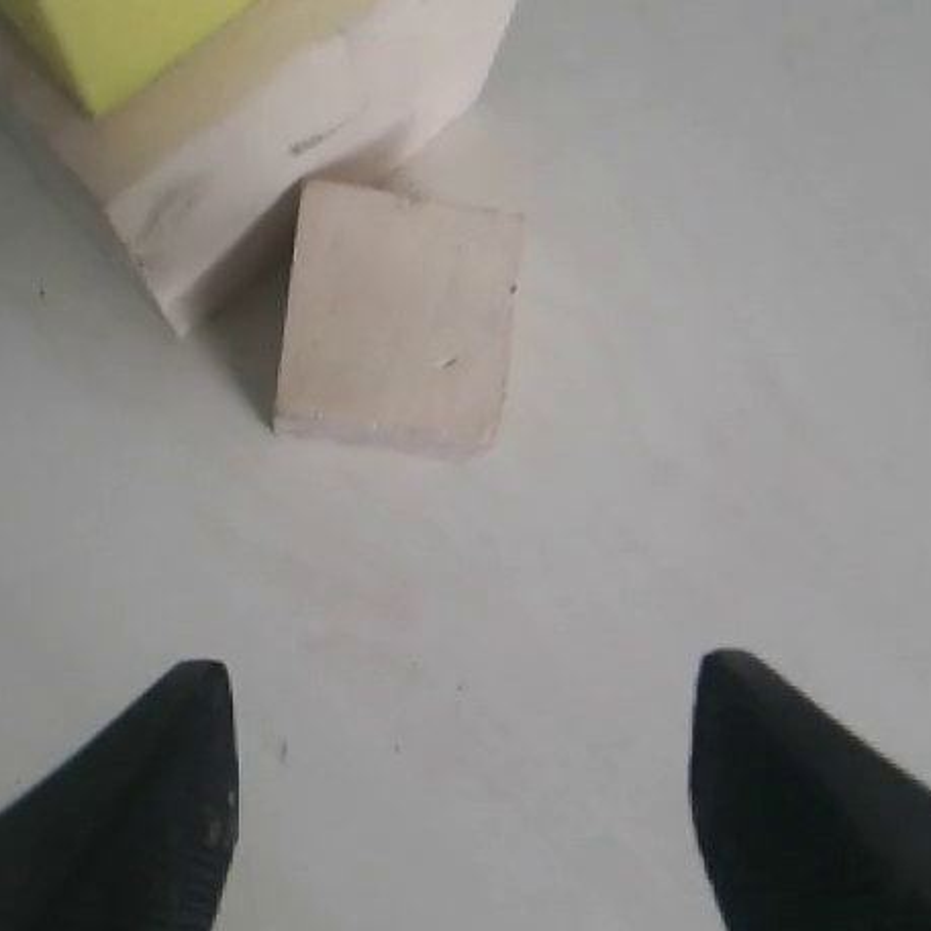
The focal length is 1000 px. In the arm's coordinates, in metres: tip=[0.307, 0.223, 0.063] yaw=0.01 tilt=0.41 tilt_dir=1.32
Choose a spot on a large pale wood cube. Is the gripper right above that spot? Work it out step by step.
Large pale wood cube: pixel (303, 90)
Where the gripper would land: (403, 632)
Gap right in the image ≈ -0.022 m
Gap up in the image ≈ 0.083 m
Image right, in the arm's axes = (cos(yaw), sin(yaw)) = (cos(0.01), sin(0.01)) = (1.000, 0.010)
Image up, in the arm's axes = (-sin(yaw), cos(yaw)) = (-0.010, 1.000)
Move = gap right * image right + gap up * image up = -0.022 * (1.000, 0.010) + 0.083 * (-0.010, 1.000) = (-0.023, 0.083) m
Goal = tip + move = (0.307, 0.223) + (-0.023, 0.083) = (0.284, 0.306) m
Length of the move = sqrt((-0.023)^2 + 0.083^2) = 0.086 m
Lined up (within 0.02 m)? 0.086 >= 0.02, so no
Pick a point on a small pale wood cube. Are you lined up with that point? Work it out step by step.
Small pale wood cube: pixel (403, 280)
Where the gripper would land: (403, 632)
Gap right in the image ≈ -0.005 m
Gap up in the image ≈ 0.064 m
Image right, in the arm's axes = (cos(yaw), sin(yaw)) = (cos(0.01), sin(0.01)) = (1.000, 0.010)
Image up, in the arm's axes = (-sin(yaw), cos(yaw)) = (-0.010, 1.000)
Move = gap right * image right + gap up * image up = -0.005 * (1.000, 0.010) + 0.064 * (-0.010, 1.000) = (-0.006, 0.064) m
Goal = tip + move = (0.307, 0.223) + (-0.006, 0.064) = (0.301, 0.287) m
Length of the move = sqrt((-0.006)^2 + 0.064^2) = 0.064 m
Lined up (within 0.02 m)? 0.064 >= 0.02, so no
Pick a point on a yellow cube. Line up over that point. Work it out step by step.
Yellow cube: pixel (103, 50)
Where the gripper would land: (403, 632)
Gap right in the image ≈ -0.043 m
Gap up in the image ≈ 0.076 m
Image right, in the arm's axes = (cos(yaw), sin(yaw)) = (cos(0.01), sin(0.01)) = (1.000, 0.010)
Image up, in the arm's axes = (-sin(yaw), cos(yaw)) = (-0.010, 1.000)
Move = gap right * image right + gap up * image up = -0.043 * (1.000, 0.010) + 0.076 * (-0.010, 1.000) = (-0.044, 0.076) m
Goal = tip + move = (0.307, 0.223) + (-0.044, 0.076) = (0.263, 0.299) m
Length of the move = sqrt((-0.044)^2 + 0.076^2) = 0.088 m
Already lined up (within 0.02 m)? 0.088 >= 0.02, so no
